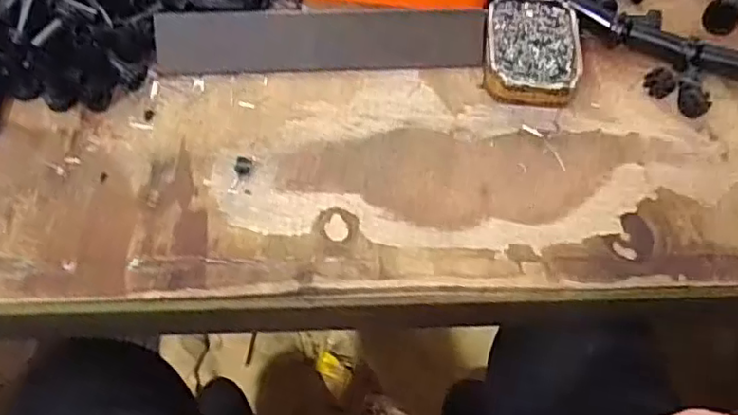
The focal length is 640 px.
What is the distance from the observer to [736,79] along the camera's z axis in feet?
1.449

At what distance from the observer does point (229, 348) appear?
1.062 metres

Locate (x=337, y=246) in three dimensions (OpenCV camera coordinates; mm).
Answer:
(-18, 22, 362)

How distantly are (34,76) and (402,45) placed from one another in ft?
0.772

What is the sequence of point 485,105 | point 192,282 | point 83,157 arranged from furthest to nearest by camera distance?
point 485,105
point 83,157
point 192,282

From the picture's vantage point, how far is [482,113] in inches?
16.57

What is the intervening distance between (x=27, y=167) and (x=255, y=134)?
0.135 m

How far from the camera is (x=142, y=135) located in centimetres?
39.8

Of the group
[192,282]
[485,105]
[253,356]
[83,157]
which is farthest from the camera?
[253,356]

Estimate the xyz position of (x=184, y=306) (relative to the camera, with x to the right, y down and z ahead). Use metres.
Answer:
(-0.100, 0.054, 0.347)

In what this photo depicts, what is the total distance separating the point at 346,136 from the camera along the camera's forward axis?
0.407 meters

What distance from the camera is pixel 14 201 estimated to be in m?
0.368

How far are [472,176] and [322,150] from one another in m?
0.094

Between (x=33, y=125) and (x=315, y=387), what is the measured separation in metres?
0.742

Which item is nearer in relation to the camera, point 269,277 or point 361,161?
point 269,277

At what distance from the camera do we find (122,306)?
1.109ft

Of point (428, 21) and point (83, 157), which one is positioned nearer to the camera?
point (83, 157)

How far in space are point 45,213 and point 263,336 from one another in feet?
2.309

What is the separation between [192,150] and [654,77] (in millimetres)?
302

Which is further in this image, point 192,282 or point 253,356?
point 253,356

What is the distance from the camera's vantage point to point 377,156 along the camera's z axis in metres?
0.401

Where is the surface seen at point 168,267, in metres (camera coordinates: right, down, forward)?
(-0.109, 0.033, 0.349)

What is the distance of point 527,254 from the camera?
0.364m
